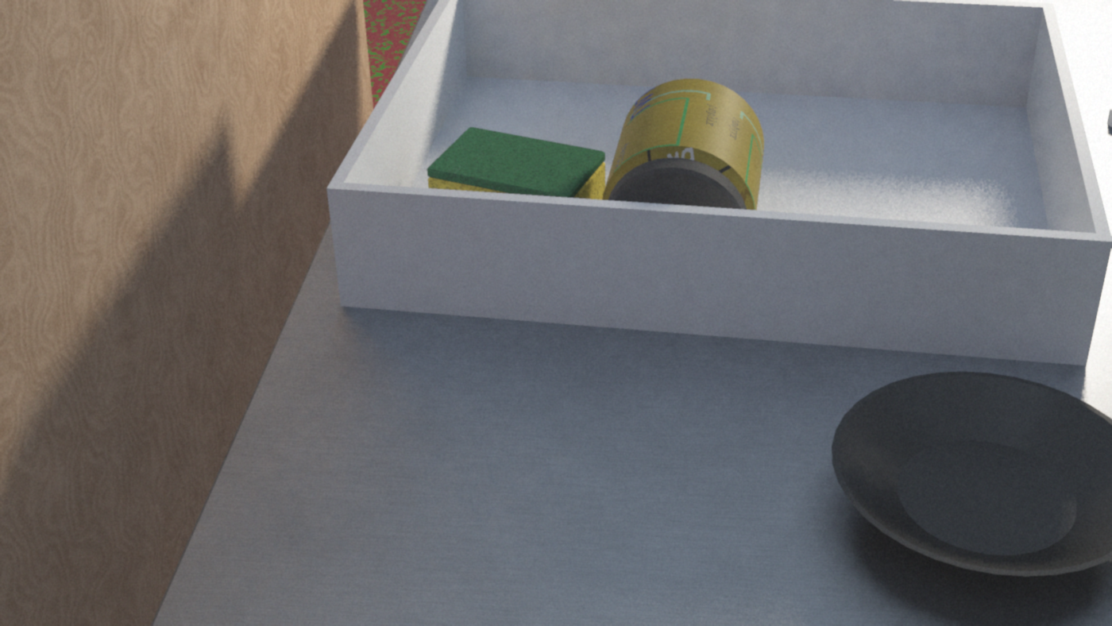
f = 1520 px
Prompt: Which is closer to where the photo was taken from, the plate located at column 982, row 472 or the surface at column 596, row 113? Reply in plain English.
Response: Pretty sure it's the plate located at column 982, row 472.

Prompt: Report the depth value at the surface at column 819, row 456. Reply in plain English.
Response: That's 28.8 inches.

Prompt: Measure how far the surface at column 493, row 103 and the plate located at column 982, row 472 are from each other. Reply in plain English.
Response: Approximately 18.4 inches.

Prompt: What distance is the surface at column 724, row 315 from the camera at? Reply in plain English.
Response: 31.8 inches or so.

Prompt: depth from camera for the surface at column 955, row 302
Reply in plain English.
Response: The camera is 30.7 inches from the surface at column 955, row 302.

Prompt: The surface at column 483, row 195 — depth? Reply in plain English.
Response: 31.3 inches, roughly.

